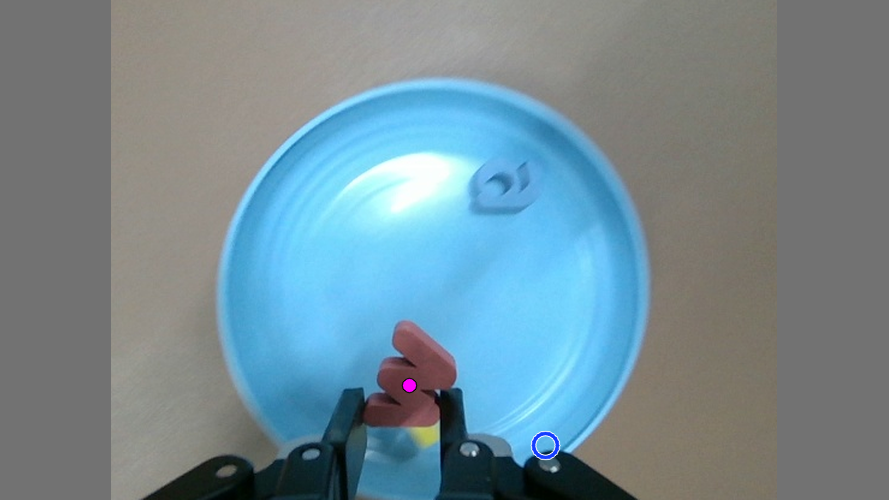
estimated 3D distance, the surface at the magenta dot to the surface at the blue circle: 12.7 cm
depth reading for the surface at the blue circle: 23.4 cm
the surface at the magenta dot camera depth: 13.8 cm
